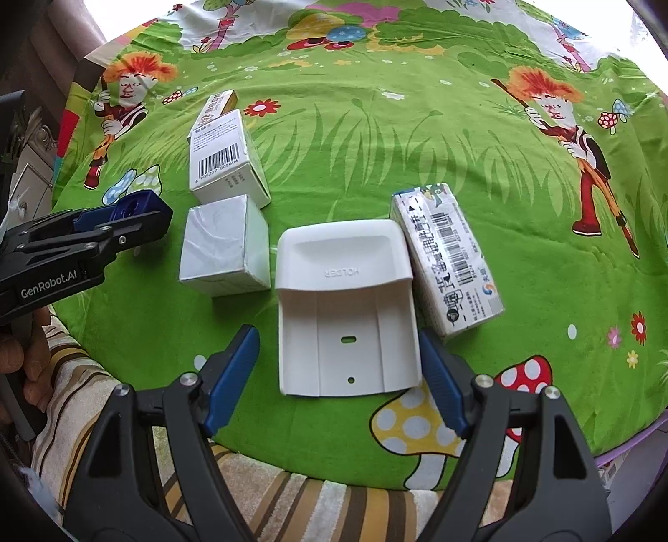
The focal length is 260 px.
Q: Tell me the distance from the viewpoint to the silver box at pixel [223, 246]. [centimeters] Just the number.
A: 11.3
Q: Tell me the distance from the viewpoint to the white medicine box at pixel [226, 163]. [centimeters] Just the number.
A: 12.6
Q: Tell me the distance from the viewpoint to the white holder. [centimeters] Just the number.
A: 12.5
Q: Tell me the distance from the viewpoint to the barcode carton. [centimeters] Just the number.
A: 10.7
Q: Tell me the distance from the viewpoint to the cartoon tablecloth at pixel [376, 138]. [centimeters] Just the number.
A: 17.4
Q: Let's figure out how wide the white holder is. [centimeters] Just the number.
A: 6.2
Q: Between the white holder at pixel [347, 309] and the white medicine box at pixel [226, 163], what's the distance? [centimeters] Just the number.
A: 10.2
